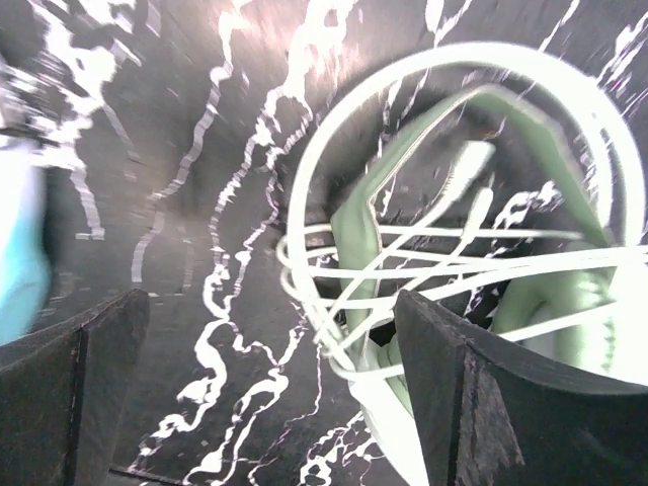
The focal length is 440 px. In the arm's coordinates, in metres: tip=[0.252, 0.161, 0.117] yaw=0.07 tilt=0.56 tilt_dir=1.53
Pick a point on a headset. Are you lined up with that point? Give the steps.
Headset: at (580, 311)
Where the gripper would land: (263, 222)
Gap right in the picture: about 0.150 m
Gap up in the picture: about -0.032 m
Picture right, in the arm's axes = (cos(yaw), sin(yaw)) = (cos(0.07), sin(0.07)) = (0.998, 0.070)
Picture up, in the arm's axes = (-sin(yaw), cos(yaw)) = (-0.070, 0.998)
Move = gap right * picture right + gap up * picture up = 0.150 * (0.998, 0.070) + (-0.032) * (-0.070, 0.998) = (0.152, -0.021) m
Target = tip + move = (0.252, 0.161) + (0.152, -0.021) = (0.404, 0.140) m
Distance to move = sqrt(0.152^2 + (-0.021)^2) = 0.153 m
Lined up (within 0.02 m)? 0.153 >= 0.02, so no
